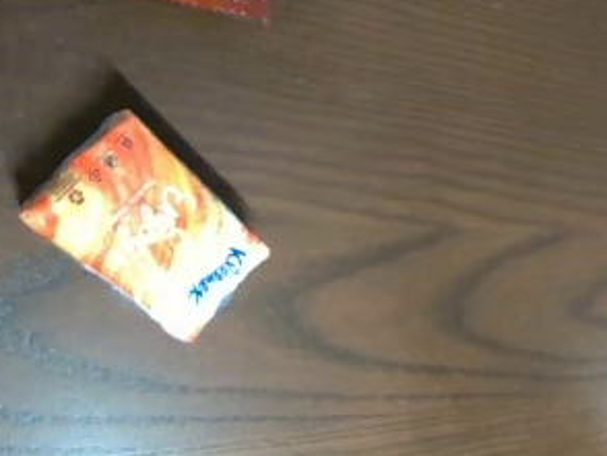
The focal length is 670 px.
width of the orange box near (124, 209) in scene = 4.8 cm
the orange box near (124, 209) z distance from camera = 23.3 cm
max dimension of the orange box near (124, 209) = 7.1 cm
